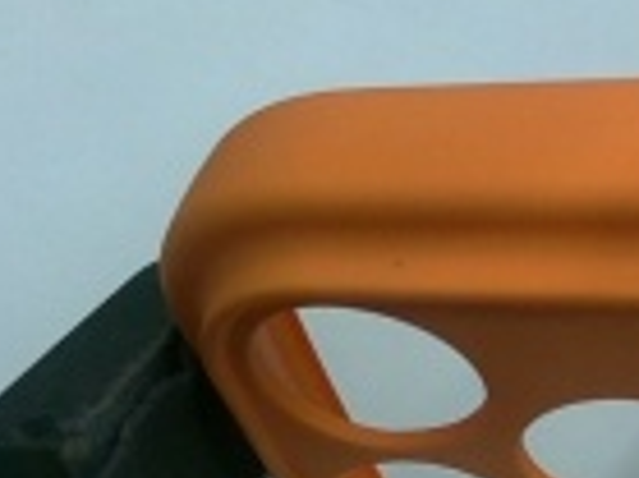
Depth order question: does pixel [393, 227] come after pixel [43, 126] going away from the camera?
no
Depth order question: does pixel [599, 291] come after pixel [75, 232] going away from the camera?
no
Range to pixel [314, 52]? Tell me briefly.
30.4 centimeters or so.
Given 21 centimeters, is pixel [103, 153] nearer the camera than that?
no
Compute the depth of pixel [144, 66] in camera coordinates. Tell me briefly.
About 29.6 centimeters.
